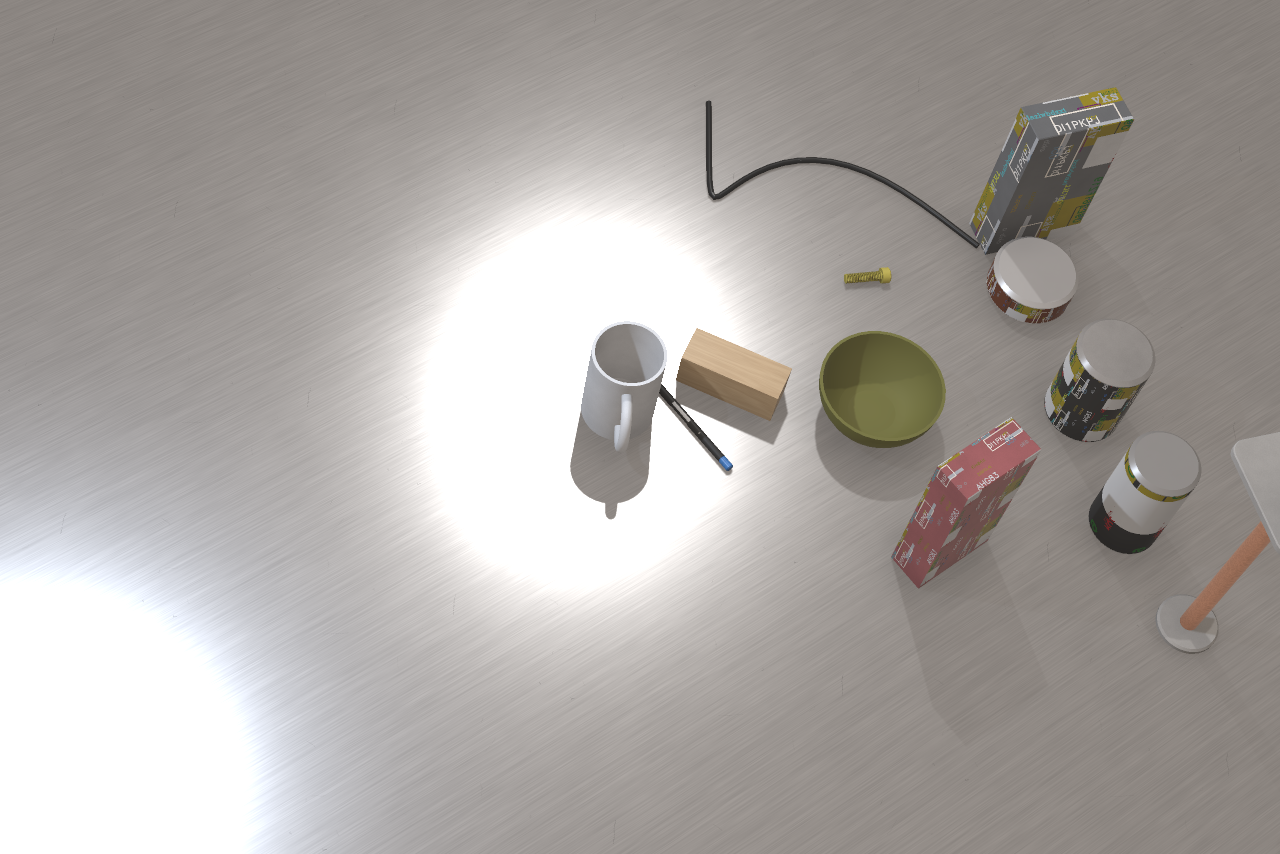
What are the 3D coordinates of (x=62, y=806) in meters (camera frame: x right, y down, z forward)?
(-0.466, 0.306, 1.645)

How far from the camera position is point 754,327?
6.425 ft

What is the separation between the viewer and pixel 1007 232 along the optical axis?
2009 millimetres

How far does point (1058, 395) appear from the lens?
75.25 inches

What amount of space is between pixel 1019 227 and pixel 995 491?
38.0 centimetres

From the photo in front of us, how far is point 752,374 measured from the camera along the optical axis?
1.88 meters

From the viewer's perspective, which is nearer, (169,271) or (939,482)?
(939,482)

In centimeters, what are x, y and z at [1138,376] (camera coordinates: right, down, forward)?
(45.2, -4.6, 184.9)

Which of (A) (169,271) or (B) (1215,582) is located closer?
(B) (1215,582)

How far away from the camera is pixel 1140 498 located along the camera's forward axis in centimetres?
179.7

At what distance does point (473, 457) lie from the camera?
185.0 centimetres

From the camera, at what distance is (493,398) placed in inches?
74.16

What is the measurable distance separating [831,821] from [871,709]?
110 mm

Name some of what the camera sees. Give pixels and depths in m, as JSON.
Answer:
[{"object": "bolt", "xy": [869, 276], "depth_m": 1.991}, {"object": "block", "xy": [733, 374], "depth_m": 1.880}]

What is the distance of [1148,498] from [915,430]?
22.6 cm

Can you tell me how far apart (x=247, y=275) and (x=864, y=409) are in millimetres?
594

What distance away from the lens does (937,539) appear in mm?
1764
